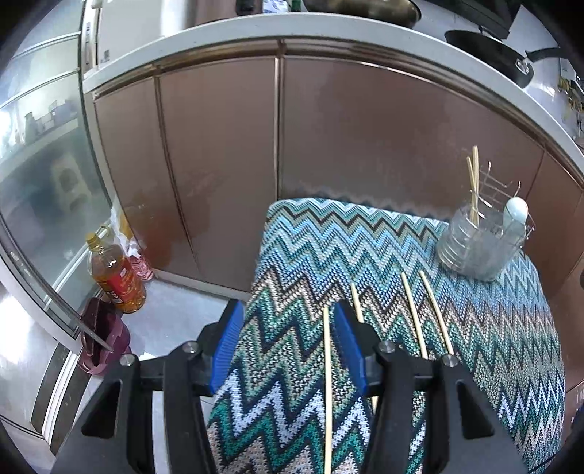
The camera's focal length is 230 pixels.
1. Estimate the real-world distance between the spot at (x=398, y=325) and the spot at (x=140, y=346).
32.2 inches
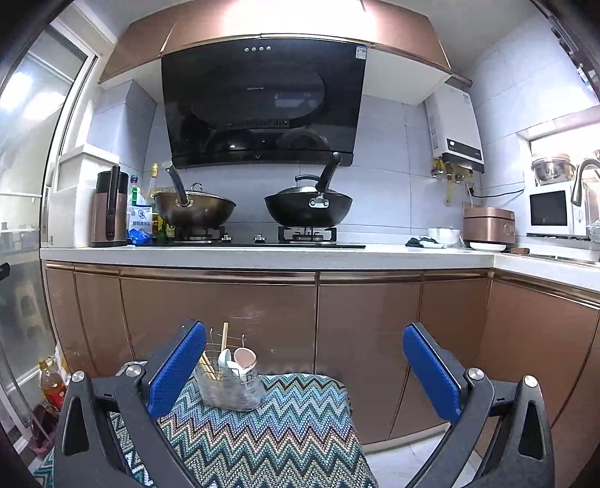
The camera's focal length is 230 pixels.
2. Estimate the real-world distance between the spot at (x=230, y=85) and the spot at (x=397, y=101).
37.8 inches
